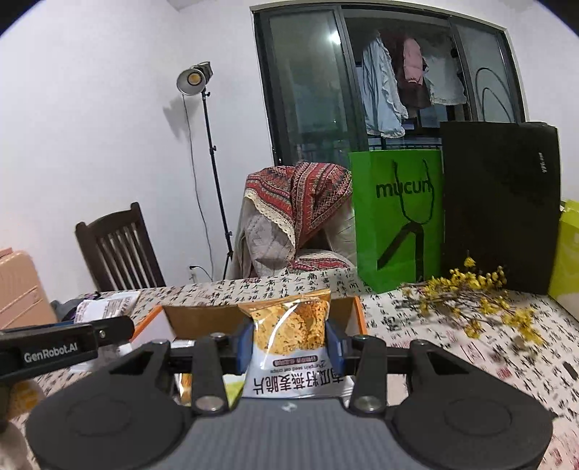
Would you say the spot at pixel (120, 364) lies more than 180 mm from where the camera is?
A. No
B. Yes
A
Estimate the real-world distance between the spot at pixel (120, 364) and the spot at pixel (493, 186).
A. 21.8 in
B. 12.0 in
A
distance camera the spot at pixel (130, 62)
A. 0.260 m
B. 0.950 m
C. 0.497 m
B
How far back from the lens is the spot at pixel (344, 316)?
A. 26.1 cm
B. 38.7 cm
B
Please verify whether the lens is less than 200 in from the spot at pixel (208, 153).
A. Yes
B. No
A
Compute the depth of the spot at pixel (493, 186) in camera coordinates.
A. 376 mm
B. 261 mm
A
